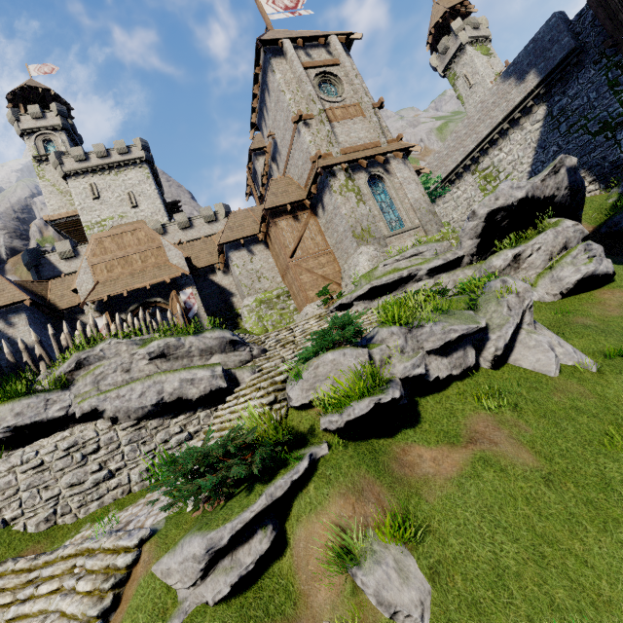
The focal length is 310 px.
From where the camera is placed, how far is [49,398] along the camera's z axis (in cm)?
1041

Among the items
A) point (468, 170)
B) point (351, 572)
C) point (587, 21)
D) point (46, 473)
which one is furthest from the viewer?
point (468, 170)

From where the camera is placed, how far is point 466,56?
46719mm

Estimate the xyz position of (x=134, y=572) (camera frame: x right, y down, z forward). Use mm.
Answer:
(-3235, 4785, 5703)

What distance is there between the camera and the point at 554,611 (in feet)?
14.3

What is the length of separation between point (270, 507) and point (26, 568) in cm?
727

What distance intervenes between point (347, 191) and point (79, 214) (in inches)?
1511

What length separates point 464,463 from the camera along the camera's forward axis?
6.23 m

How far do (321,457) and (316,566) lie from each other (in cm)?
175

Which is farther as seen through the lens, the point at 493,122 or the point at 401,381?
the point at 493,122

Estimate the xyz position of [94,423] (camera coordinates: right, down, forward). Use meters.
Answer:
(-7.33, 3.81, 10.55)

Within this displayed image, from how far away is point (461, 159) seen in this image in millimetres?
27531

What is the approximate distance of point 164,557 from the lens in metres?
5.54

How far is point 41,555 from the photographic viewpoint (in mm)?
7949

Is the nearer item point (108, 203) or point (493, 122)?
point (493, 122)

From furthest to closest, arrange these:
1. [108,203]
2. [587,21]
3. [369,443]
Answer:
[108,203] > [587,21] > [369,443]

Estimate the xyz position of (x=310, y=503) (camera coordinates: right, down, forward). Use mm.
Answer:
(-27, 3542, 5738)

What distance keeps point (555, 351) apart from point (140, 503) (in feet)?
40.1

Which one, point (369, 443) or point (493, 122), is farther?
point (493, 122)

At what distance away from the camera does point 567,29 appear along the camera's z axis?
18656 mm

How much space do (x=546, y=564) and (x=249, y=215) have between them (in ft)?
77.3

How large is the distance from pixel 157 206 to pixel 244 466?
44.5 m

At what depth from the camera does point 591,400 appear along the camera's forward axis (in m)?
7.20
